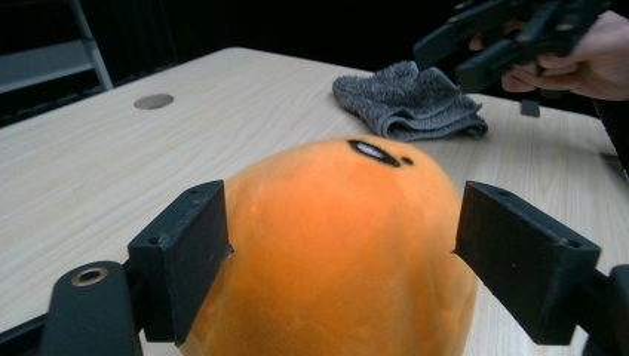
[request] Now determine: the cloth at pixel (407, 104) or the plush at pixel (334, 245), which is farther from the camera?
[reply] the cloth
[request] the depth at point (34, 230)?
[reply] About 0.244 m from the camera.
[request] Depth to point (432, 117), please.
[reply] It's about 0.361 m away.
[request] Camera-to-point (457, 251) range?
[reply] I'd estimate 0.099 m.
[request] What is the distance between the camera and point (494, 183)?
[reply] Roughly 0.292 m.
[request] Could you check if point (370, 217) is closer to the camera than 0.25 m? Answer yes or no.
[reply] Yes.
